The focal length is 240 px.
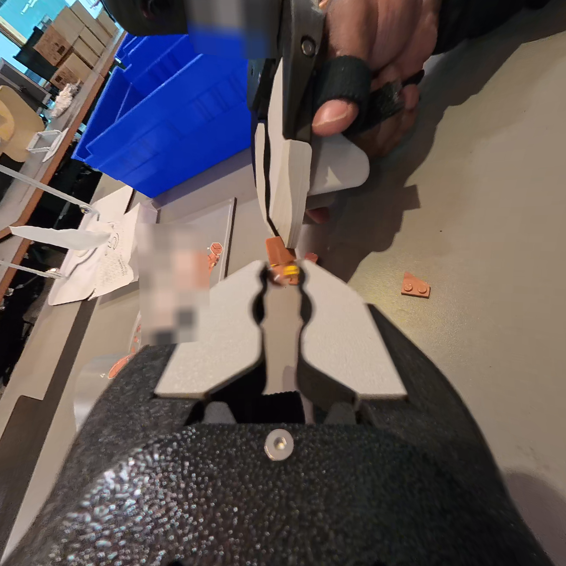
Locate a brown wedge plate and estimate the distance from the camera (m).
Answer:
(416,287), 0.154 m

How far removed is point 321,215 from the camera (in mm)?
192

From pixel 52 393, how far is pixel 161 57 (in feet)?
1.698

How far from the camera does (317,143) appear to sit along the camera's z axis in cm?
13.2

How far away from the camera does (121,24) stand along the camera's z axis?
0.131m

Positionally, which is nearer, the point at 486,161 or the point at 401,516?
the point at 401,516

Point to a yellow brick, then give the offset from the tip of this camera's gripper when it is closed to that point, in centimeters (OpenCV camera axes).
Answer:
(291, 270), offset (0.6, 0.3, 0.0)

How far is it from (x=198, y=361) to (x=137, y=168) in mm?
357

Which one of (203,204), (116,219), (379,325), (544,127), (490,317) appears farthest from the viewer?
(116,219)

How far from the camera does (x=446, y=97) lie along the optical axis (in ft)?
0.646

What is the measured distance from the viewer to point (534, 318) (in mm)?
125

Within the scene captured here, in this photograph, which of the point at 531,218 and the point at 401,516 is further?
the point at 531,218

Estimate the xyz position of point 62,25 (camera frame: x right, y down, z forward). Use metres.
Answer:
(-1.597, -1.869, 1.724)

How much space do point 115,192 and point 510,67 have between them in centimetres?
57.7

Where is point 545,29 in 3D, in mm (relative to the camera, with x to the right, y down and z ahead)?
(196, -189, 177)

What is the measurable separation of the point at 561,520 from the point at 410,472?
0.123 meters

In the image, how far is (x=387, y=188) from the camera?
0.193m

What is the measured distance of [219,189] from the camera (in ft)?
1.004

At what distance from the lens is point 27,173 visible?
155.4 cm
